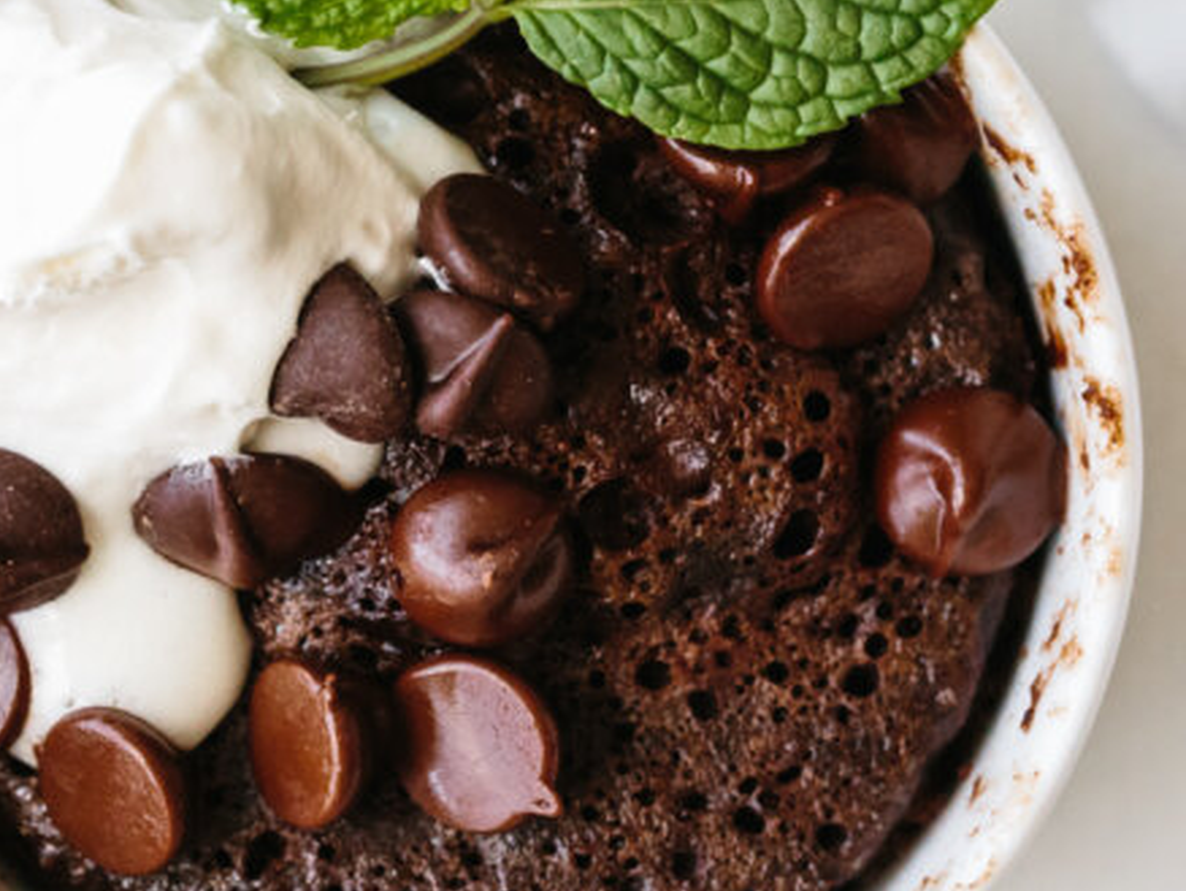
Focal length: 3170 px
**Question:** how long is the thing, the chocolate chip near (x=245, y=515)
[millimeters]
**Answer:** 14 mm.

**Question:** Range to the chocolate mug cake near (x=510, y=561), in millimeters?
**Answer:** 191 mm.

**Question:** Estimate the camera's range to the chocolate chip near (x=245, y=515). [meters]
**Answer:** 0.194 m.

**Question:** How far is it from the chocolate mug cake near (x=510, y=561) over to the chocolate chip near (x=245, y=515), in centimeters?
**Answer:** 1.7 cm.

